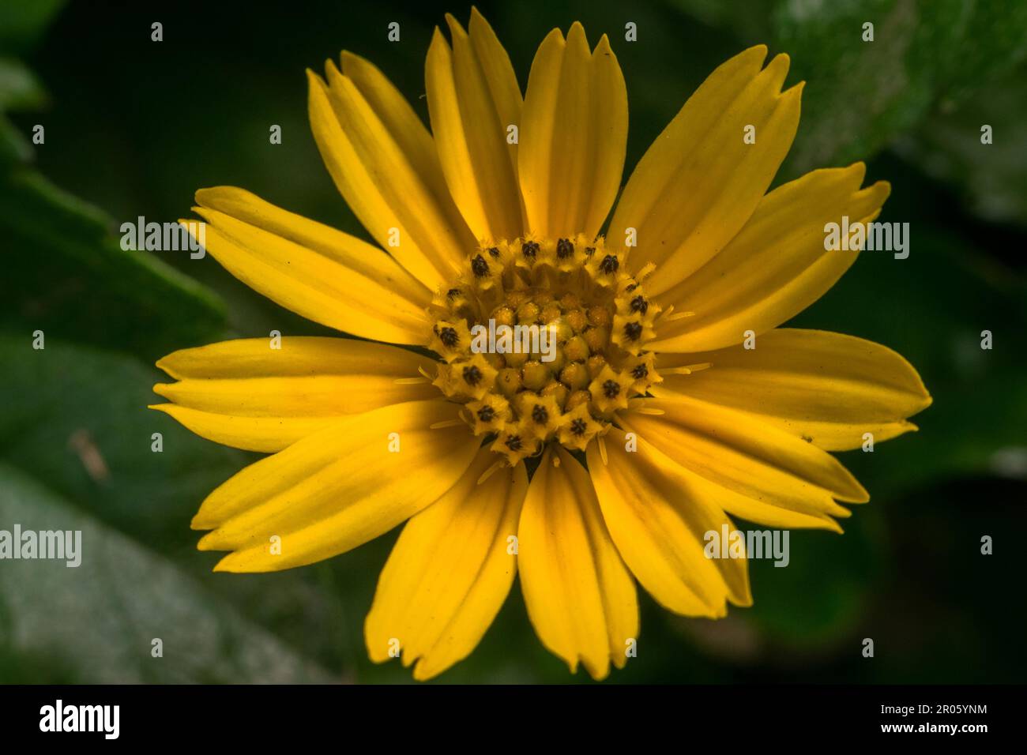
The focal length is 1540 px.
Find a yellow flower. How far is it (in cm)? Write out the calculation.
Pixel: (536, 405)
Edges: (185, 423), (851, 263)
Size in the image = √((851 − 185)² + (423 − 263)²) = 685 px
Physical size ≈ 2.6 cm
Depth = focal length × physical size ÷ size in the image = 1540 × 2.6 ÷ 685 = 5.8 cm
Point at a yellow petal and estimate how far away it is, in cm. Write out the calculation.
Pixel: (337, 486)
Edges: (199, 546), (468, 429)
Size in the image = √((468 − 199)² + (546 − 429)²) = 293 px
Physical size ≈ 1.1 cm
Depth = focal length × physical size ÷ size in the image = 1540 × 1.1 ÷ 293 = 5.8 cm
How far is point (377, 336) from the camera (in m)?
0.058
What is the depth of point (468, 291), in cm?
6.0
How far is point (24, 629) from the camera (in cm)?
6.3
